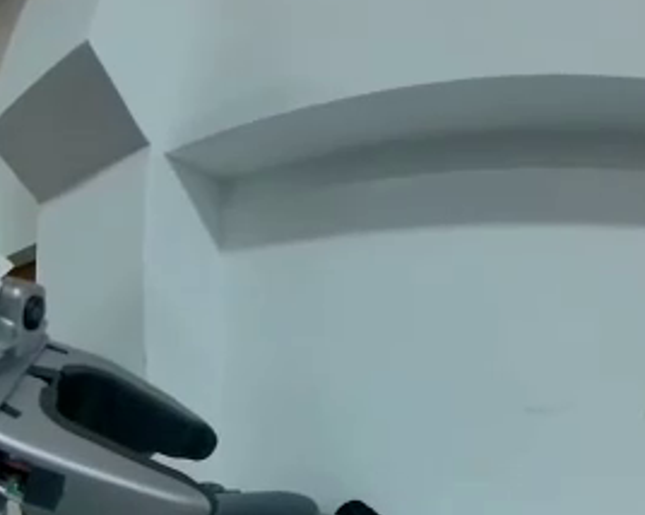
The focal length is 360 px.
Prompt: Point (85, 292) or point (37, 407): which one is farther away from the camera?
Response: point (85, 292)

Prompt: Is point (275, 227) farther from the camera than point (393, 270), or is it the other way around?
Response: point (275, 227)

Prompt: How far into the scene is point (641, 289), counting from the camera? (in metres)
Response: 0.451

